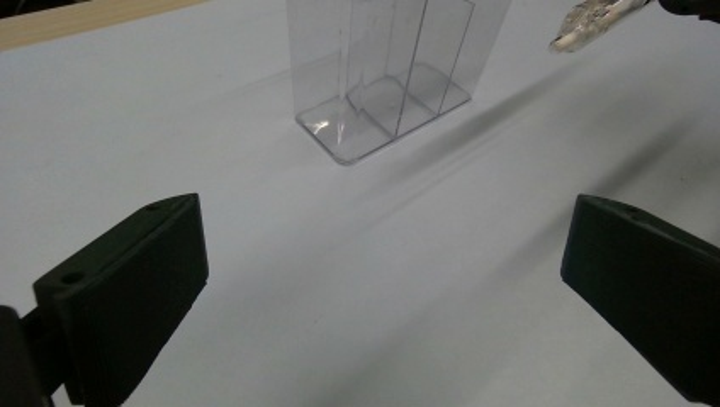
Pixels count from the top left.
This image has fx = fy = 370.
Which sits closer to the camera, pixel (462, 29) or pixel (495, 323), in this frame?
pixel (495, 323)

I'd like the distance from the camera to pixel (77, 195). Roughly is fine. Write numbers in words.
twenty centimetres

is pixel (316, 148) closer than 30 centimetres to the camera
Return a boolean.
true

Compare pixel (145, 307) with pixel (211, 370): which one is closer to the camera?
pixel (145, 307)

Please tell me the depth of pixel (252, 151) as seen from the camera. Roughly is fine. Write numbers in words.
twenty-three centimetres

